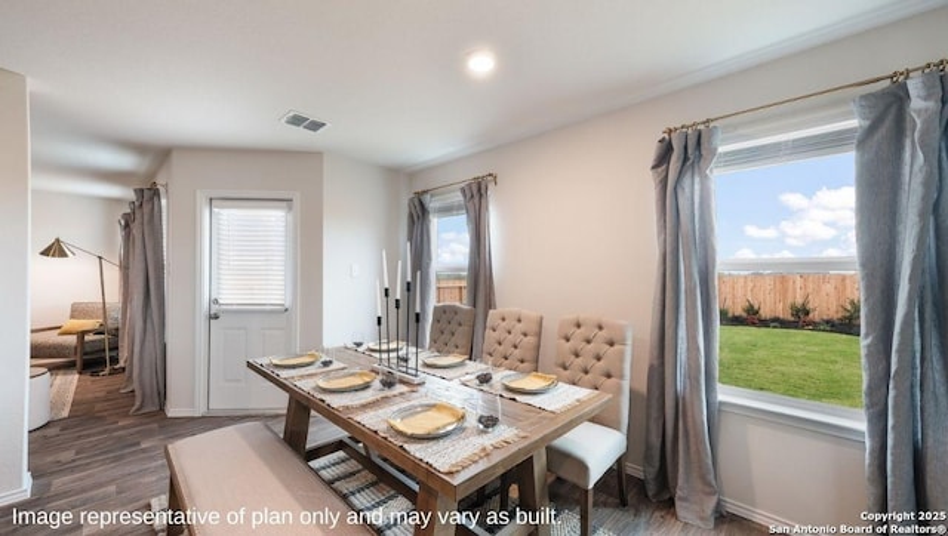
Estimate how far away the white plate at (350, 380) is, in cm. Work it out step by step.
Edge pixels: (315, 386), (376, 378)
True size ≈ 29.8 cm
Apparent size = sqrt((376 - 315)^2 + (386 - 378)^2) = 62 px
Focal length ≈ 370 px
Depth = focal length * true size / apparent size = 370 * 29.8 / 62 = 177.8 cm
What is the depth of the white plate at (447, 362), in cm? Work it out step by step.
Edge pixels: (422, 362), (467, 361)
True size ≈ 26.3 cm
Apparent size = sqrt((467 - 422)^2 + (362 - 361)^2) = 45 px
Depth = focal length * true size / apparent size = 370 * 26.3 / 45 = 216.2 cm
